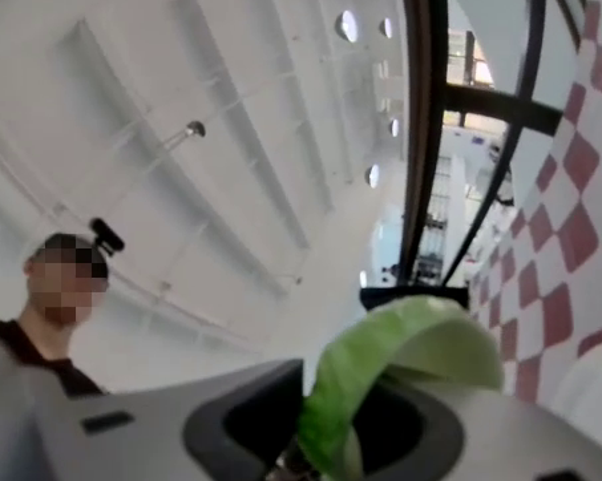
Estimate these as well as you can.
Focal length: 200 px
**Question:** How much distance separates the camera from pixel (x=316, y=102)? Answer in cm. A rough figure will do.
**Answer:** 407 cm.

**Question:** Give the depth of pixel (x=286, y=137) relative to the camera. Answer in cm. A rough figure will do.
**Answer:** 391 cm.

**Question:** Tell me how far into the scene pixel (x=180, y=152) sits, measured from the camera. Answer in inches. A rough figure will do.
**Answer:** 88 in.

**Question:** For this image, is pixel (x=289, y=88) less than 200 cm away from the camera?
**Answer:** Nope.

